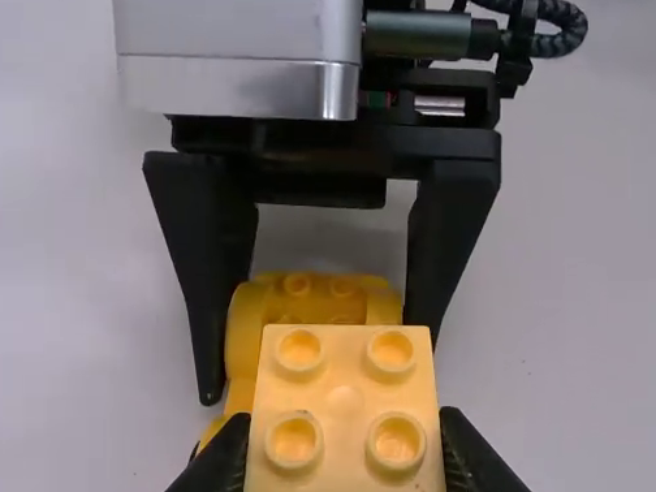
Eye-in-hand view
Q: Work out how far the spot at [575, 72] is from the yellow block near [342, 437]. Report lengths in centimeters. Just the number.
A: 30.0
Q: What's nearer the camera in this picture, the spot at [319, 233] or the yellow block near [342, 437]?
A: yellow block near [342, 437]
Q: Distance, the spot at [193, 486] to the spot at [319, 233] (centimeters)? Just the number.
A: 16.2
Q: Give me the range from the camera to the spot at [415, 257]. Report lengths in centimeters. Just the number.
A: 14.7
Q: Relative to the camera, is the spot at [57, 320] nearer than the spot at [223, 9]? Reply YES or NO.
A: NO
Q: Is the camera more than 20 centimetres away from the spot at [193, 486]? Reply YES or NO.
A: NO
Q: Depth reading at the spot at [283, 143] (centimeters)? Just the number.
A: 14.2
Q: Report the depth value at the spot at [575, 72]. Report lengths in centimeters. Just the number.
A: 30.5
